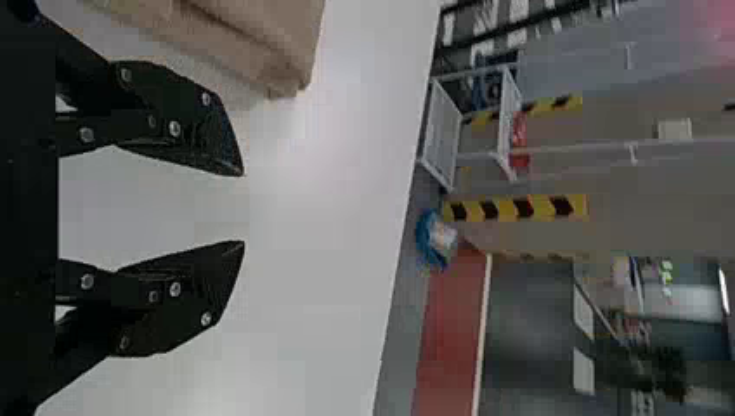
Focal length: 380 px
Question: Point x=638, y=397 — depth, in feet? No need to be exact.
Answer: The camera is 35 feet from point x=638, y=397.

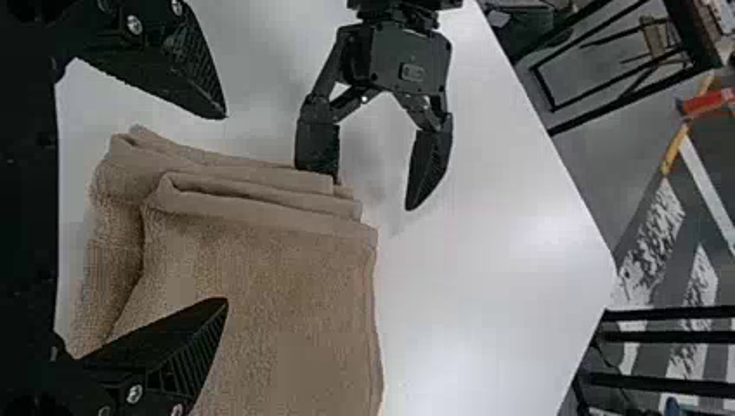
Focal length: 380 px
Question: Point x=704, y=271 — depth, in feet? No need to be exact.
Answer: The camera is 11 feet from point x=704, y=271.

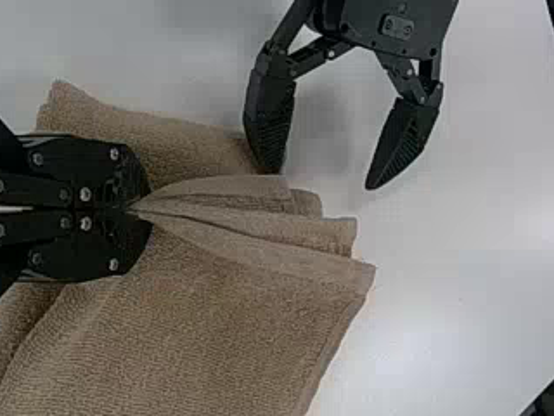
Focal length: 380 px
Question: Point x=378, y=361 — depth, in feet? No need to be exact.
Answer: The camera is 1 foot from point x=378, y=361.

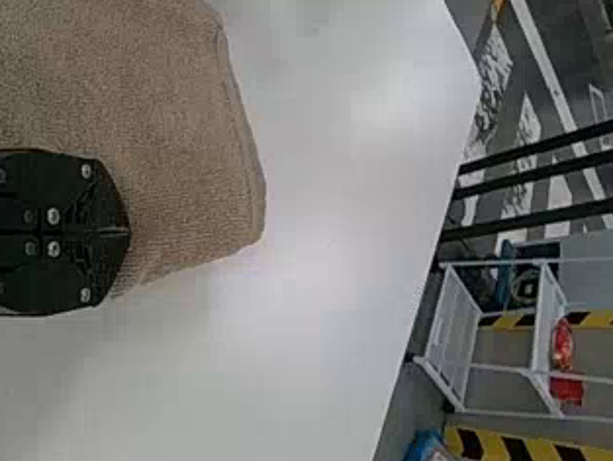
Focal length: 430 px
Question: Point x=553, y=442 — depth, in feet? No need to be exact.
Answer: The camera is 6 feet from point x=553, y=442.

